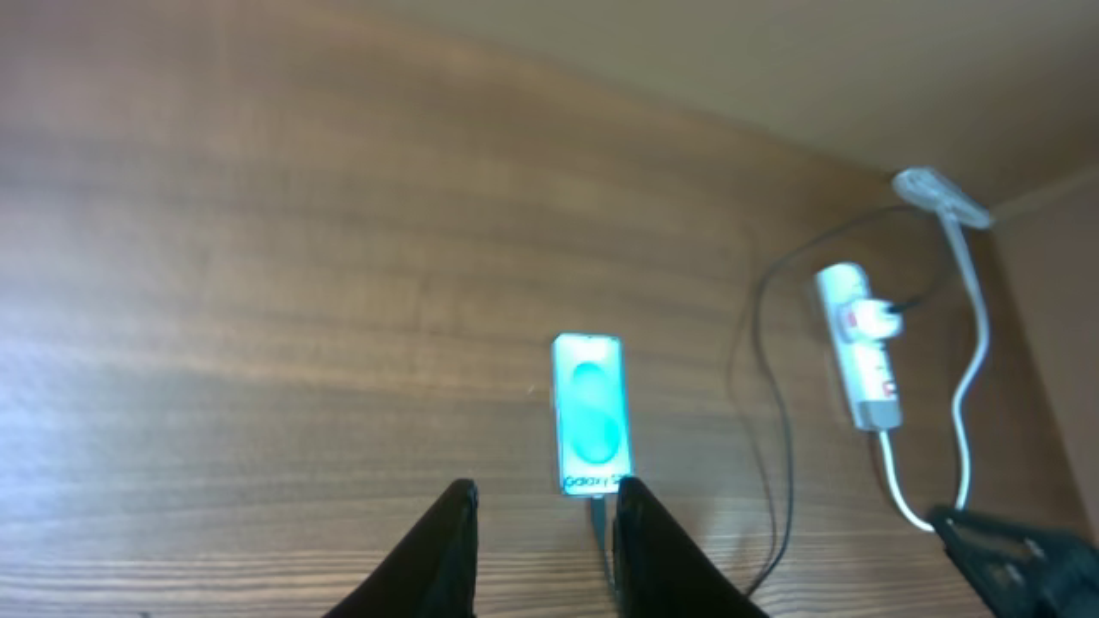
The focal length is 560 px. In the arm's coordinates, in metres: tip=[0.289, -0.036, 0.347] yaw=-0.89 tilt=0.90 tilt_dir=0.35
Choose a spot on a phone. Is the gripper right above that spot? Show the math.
Phone: at (589, 375)
Where the gripper would land: (356, 523)
Gap right in the image ≈ 0.189 m
Gap up in the image ≈ 0.132 m
Image right, in the arm's axes = (cos(yaw), sin(yaw)) = (cos(-0.89), sin(-0.89)) = (0.629, -0.777)
Image up, in the arm's axes = (-sin(yaw), cos(yaw)) = (0.777, 0.629)
Move = gap right × image right + gap up × image up = 0.189 × (0.629, -0.777) + 0.132 × (0.777, 0.629) = (0.221, -0.064) m
New position = tip + move = (0.289, -0.036) + (0.221, -0.064) = (0.510, -0.100) m
Length of the move = √(0.221² + (-0.064)²) = 0.230 m
Lined up (within 0.02 m)? 0.230 ≥ 0.02, so no
